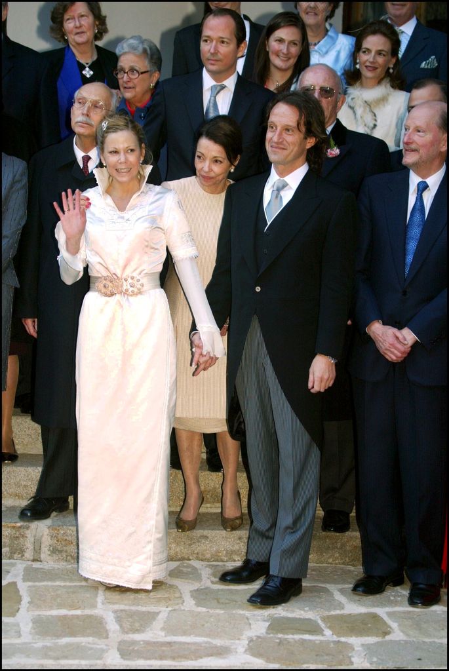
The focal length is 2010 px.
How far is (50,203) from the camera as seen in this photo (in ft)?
32.9

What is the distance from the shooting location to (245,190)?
9.21 metres

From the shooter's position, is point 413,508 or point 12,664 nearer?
point 12,664

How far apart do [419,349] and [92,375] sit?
57.7 inches

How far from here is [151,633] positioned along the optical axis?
27.1 ft

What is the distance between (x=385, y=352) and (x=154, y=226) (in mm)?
1173

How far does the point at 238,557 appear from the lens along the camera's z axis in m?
10.1

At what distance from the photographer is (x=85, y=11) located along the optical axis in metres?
11.8

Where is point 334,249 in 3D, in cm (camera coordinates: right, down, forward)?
(48, -38, 881)

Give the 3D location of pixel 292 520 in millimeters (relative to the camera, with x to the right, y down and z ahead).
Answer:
(298, 816, 8883)

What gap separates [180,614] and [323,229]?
5.87 ft

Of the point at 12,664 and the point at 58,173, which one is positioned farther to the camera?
the point at 58,173

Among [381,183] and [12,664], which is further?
[381,183]

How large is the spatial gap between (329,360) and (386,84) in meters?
2.89

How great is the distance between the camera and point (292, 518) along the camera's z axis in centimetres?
889

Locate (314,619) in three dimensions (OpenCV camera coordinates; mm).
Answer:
(388, 1219, 8641)

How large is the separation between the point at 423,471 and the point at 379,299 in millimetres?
821

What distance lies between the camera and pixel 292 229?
8.83 meters

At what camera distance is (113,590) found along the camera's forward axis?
9.12 meters

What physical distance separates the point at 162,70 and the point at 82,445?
9054 millimetres

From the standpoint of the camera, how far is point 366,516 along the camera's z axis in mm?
9328
